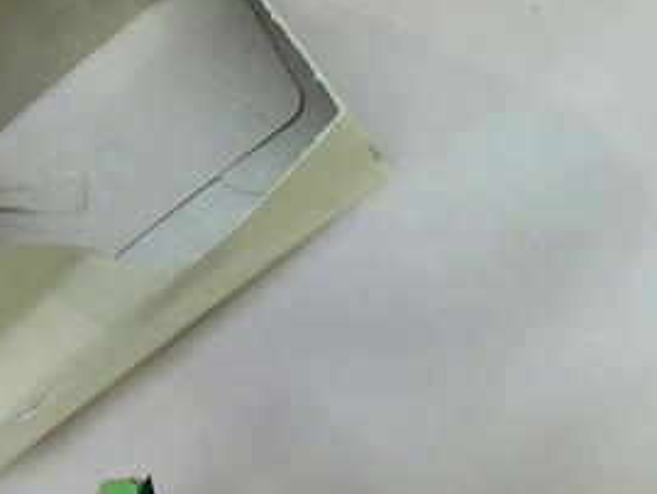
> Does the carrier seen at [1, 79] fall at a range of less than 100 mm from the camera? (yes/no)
No.
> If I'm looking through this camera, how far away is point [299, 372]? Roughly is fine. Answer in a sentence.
The estimated depth of point [299, 372] from the camera is 243 mm.
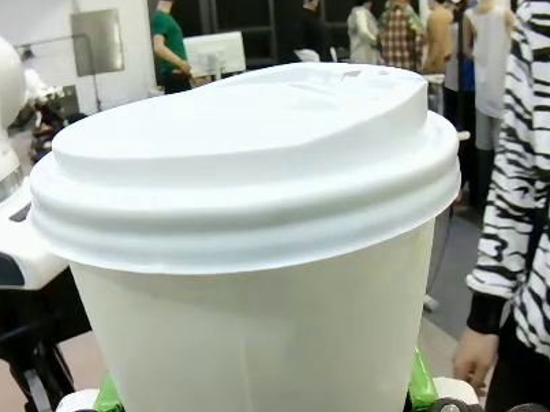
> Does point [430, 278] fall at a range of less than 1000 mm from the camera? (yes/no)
No.
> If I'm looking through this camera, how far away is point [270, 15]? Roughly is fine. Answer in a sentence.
The estimated depth of point [270, 15] from the camera is 6286 mm.
